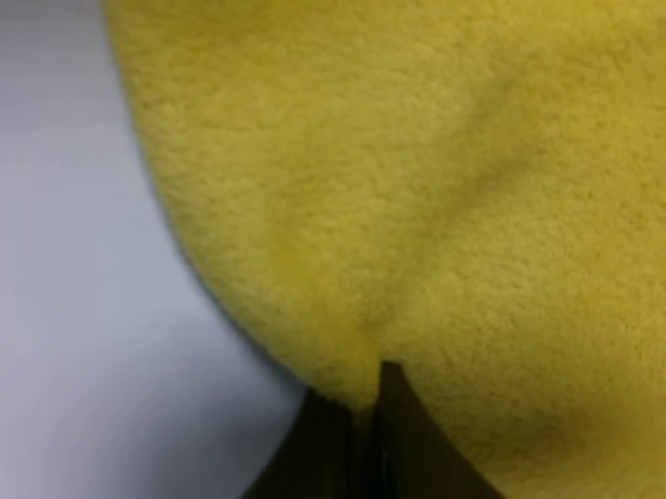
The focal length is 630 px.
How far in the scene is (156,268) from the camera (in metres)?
0.11

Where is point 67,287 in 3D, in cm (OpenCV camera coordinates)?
(-4.5, 0.6, 10.7)

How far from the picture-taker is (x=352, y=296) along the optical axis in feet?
0.35

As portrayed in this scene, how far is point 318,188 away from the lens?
0.345ft

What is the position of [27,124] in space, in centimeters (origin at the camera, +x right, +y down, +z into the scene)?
(-4.8, -2.0, 9.9)

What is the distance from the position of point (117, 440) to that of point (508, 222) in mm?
80

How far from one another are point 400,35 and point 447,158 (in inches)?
0.83

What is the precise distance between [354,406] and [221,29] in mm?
63

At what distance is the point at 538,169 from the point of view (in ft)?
0.35

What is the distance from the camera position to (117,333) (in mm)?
110

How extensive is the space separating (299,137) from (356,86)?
0.01 m

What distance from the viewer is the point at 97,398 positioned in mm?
113

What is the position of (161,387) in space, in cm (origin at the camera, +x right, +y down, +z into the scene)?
(-3.1, 2.4, 11.3)

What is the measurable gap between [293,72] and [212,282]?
0.04m

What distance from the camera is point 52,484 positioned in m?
0.12

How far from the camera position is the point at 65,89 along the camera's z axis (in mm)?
98

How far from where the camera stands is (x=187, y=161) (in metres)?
0.10

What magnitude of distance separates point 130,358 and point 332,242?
0.134ft
